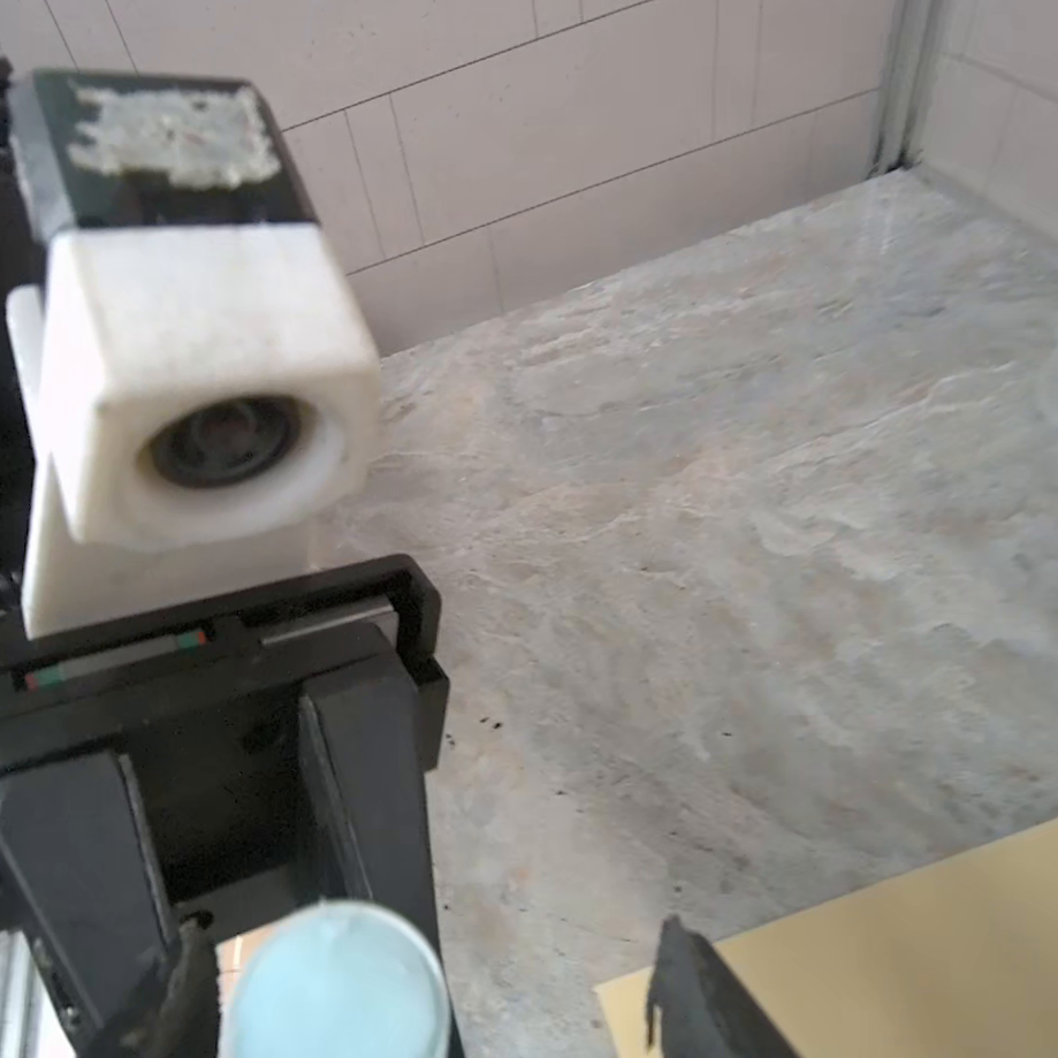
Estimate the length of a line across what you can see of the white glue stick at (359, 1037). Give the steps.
Physical span ≈ 2.2 cm
Edges: (219, 1037), (450, 1037)
Span in the image = 450 − 219 = 231 px
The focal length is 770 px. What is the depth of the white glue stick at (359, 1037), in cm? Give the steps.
Distance = focal length × physical span ÷ span in the image = 770 × 2.2 ÷ 231 = 7.3 cm
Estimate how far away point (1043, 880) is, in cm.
33.1
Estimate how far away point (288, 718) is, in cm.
13.7
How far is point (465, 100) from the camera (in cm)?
62.4
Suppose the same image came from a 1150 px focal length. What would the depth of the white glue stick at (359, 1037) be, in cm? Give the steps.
Distance = focal length × physical span ÷ span in the image = 1150 × 2.2 ÷ 231 = 11.0 cm
